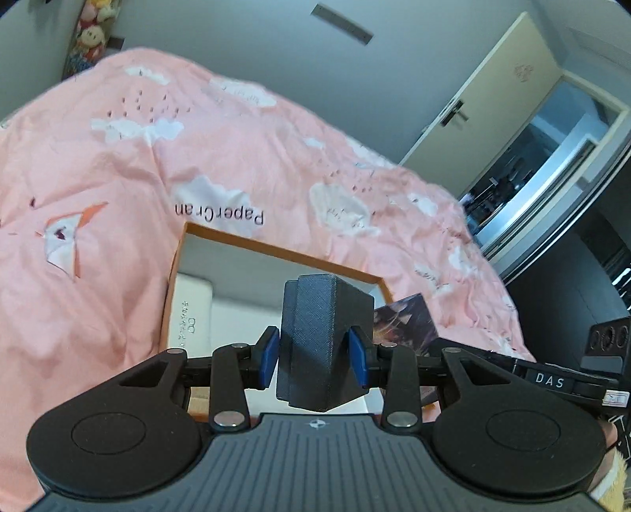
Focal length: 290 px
Pixel (402, 444) from the crumpled pink cloud-print duvet @ (237, 157), distance? Reply in plain English.
Straight-line distance, pixel (402, 444) to the crumpled pink cloud-print duvet @ (237, 157): 531 mm.
How far does the cream door @ (492, 102) sit from the dark grey textured box @ (321, 311)? Reply in plain English.
The actual distance between the dark grey textured box @ (321, 311) and the cream door @ (492, 102) is close to 2471 mm.
What distance is there between the flat white pack @ (193, 311) and pixel (197, 24)? Reply in plain English.
Pixel (197, 24) lies at a distance from the flat white pack @ (193, 311) of about 1872 mm.
What's the depth of the open orange-rimmed box @ (275, 249) in this frame? Reply in plain English.
From where the picture was taken, the open orange-rimmed box @ (275, 249) is about 364 mm away.
Could you check if the dark grey textured box @ (321, 311) is closer to the camera than 57 mm?
No
depth of pixel (197, 24)
Reply in plain English.
In camera coordinates, pixel (197, 24) has a depth of 1248 mm.
